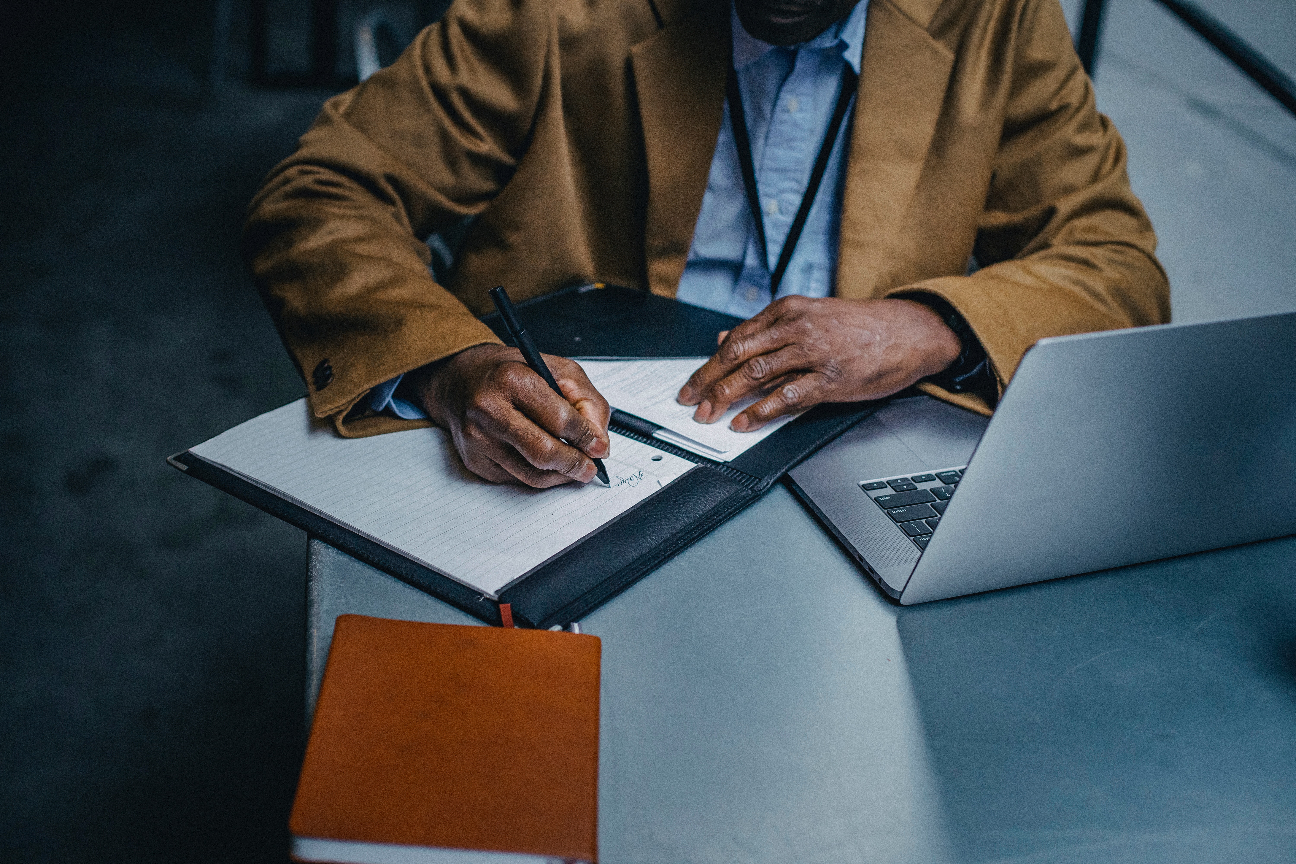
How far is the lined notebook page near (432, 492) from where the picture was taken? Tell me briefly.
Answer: Maybe 62.0 cm.
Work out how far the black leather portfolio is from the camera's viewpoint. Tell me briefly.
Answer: 60.2 cm, roughly.
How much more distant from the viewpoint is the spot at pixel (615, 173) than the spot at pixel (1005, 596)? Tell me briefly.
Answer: It's 36.9 cm deeper.
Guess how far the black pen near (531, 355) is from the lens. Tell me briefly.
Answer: About 64.8 cm.
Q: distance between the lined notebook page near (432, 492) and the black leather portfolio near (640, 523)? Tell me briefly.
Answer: Looks like 12.2 cm.
